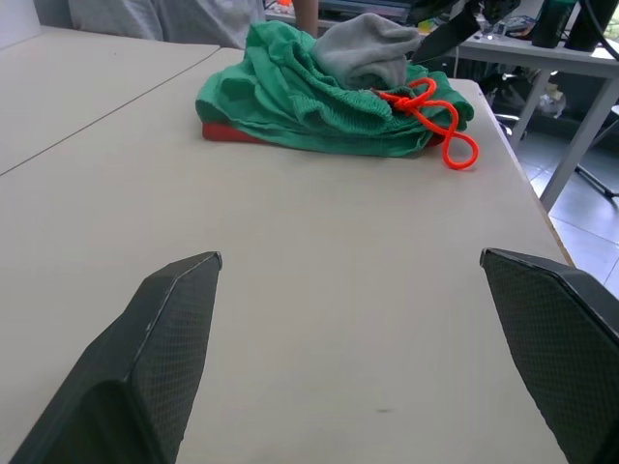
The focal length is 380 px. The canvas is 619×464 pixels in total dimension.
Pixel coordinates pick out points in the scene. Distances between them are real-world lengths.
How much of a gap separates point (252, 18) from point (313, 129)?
0.573 meters

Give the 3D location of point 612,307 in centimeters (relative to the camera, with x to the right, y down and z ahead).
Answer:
(5.1, 1.3, 6.4)

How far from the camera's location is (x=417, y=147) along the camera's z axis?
0.343m

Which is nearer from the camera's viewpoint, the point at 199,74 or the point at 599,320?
the point at 599,320

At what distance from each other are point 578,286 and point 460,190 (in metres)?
0.269

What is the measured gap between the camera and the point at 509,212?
302 mm

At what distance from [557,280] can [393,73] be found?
1.098 feet

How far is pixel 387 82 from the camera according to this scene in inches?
14.42

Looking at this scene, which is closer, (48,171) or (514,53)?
(48,171)

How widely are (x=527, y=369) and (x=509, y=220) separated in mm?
240

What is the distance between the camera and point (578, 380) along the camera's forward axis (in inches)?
2.56

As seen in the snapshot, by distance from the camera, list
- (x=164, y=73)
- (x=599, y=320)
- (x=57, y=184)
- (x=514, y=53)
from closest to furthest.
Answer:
(x=599, y=320) → (x=57, y=184) → (x=164, y=73) → (x=514, y=53)

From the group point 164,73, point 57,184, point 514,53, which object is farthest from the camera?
point 514,53

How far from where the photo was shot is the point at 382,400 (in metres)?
0.158

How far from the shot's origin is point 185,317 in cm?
7.4

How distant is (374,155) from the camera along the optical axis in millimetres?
353

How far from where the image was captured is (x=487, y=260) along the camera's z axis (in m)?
0.099

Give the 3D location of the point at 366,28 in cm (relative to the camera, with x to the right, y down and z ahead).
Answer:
(5.4, -19.4, 36.2)

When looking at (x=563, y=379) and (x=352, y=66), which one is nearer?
(x=563, y=379)

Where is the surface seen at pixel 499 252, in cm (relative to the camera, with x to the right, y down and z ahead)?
(4.7, 0.6, 9.5)

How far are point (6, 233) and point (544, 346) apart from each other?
0.912ft

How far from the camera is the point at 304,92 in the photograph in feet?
1.126

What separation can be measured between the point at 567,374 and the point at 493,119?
480 mm
